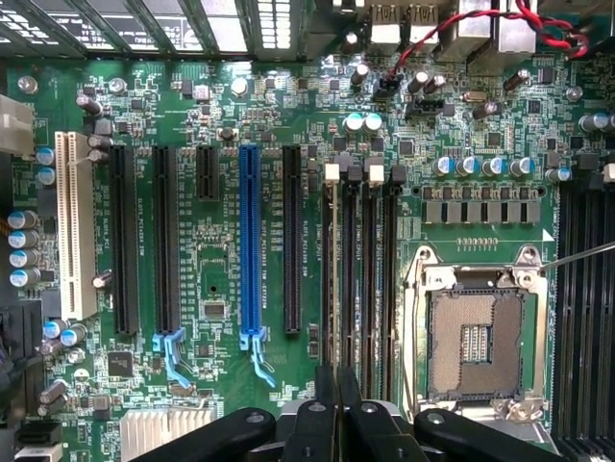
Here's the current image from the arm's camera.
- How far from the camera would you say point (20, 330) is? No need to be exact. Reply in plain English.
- Seen from the camera, point (20, 330) lies at a depth of 174mm.
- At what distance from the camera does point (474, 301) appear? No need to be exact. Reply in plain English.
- From where the picture was taken, point (474, 301) is about 198mm away.
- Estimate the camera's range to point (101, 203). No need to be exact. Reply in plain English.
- Point (101, 203) appears at a camera distance of 186mm.
